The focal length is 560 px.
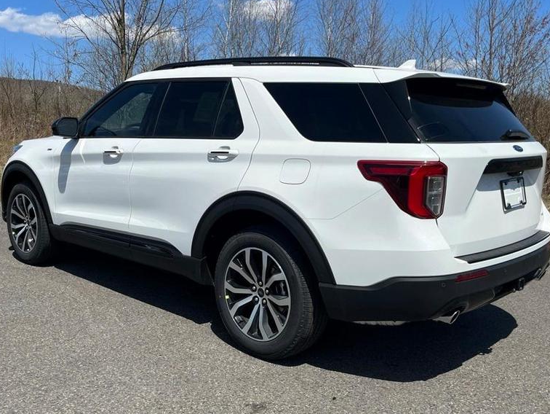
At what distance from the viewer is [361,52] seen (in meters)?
14.5

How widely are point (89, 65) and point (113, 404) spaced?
12.2 m

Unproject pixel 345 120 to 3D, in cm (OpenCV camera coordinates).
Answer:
(41, -50, 320)

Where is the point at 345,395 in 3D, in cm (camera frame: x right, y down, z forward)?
(39, 104, 313)

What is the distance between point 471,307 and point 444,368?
0.62 meters

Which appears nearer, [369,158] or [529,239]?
[369,158]

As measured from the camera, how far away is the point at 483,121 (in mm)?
3386

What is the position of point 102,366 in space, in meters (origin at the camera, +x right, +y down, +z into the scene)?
(-1.04, 0.95, 3.41)

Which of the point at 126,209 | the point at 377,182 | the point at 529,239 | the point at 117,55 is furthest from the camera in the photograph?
the point at 117,55

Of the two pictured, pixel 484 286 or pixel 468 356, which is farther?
pixel 468 356

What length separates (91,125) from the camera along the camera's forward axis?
4.86 meters

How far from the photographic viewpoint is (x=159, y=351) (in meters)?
3.65

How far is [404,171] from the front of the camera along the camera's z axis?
9.45 ft

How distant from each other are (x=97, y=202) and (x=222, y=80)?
5.11 ft

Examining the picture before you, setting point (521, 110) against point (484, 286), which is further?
point (521, 110)

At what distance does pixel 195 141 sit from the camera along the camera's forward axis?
3873mm

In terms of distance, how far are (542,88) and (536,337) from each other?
296 inches

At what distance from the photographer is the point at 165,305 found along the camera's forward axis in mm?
4554

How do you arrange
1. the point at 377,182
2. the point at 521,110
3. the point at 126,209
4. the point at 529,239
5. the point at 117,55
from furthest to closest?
the point at 117,55 > the point at 521,110 > the point at 126,209 > the point at 529,239 > the point at 377,182

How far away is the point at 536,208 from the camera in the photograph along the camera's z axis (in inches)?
144

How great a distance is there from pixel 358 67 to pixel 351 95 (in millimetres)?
205

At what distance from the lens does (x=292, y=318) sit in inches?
131

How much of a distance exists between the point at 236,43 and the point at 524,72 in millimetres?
7554
